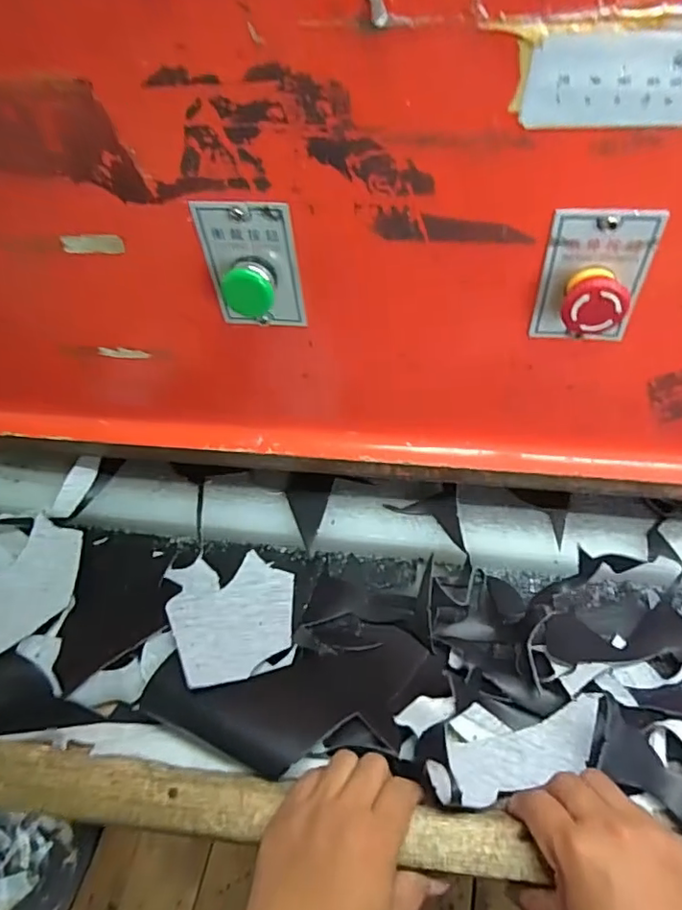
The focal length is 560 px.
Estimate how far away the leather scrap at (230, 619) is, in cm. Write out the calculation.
Edges: (201, 557), (201, 687)
Real span ≈ 11.3 cm
Span in pixels = 687 - 557 = 130 px
Depth = focal length * real span / span in pixels = 560 * 11.3 / 130 = 48.7 cm
